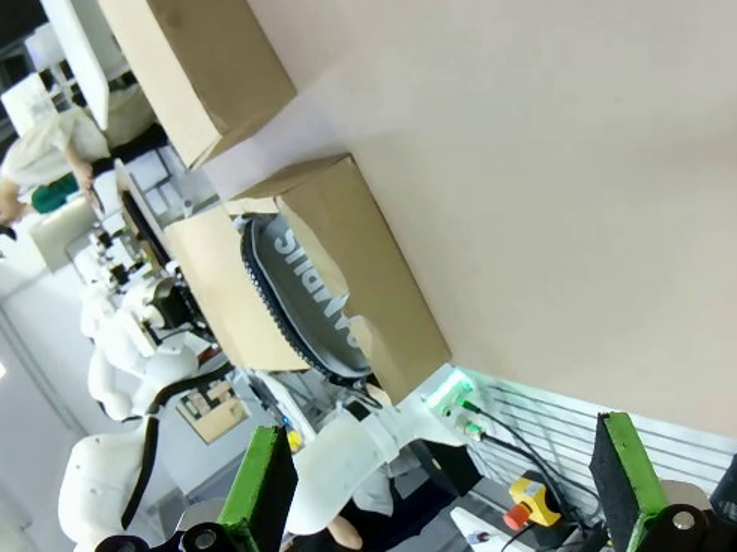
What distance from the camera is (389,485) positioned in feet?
9.383

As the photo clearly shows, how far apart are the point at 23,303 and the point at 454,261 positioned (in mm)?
6104

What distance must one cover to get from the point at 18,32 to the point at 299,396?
5569 millimetres

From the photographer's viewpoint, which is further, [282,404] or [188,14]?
[282,404]

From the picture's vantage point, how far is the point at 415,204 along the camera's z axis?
0.455 meters

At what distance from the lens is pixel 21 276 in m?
5.202

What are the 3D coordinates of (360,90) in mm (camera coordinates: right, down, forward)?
(-7, -147, 418)

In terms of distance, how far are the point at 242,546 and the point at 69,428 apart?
6.030m

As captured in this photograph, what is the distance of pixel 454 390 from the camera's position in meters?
0.865

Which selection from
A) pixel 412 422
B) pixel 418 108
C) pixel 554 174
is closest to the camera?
pixel 554 174

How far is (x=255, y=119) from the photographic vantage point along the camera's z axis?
1.615 ft

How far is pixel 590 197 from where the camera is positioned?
0.291 m

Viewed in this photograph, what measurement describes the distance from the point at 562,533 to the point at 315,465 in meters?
0.472

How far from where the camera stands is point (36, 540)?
2.860 meters

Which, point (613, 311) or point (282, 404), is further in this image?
point (282, 404)

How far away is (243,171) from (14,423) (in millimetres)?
4425

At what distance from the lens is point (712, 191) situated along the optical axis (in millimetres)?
222

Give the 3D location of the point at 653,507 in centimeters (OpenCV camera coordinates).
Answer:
(5.6, 4.6, 9.2)

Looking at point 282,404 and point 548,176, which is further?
point 282,404

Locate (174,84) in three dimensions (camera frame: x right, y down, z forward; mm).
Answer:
(-191, -187, 493)

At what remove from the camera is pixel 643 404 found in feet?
1.158

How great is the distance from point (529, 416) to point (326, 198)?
1.676 ft

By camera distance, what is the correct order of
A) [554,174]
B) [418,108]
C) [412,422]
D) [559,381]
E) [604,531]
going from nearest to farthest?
1. [554,174]
2. [418,108]
3. [559,381]
4. [604,531]
5. [412,422]
